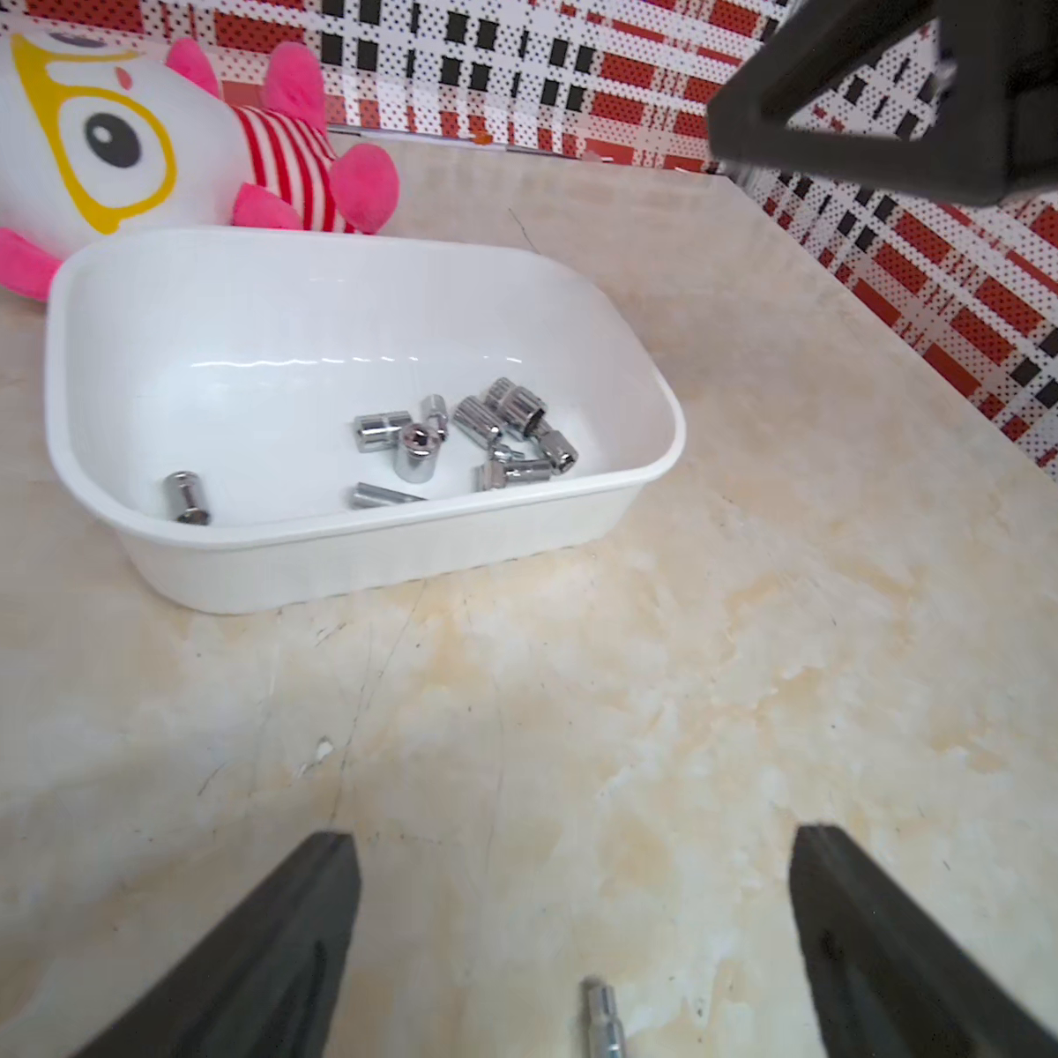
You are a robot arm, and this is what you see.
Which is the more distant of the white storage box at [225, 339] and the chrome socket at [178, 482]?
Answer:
the white storage box
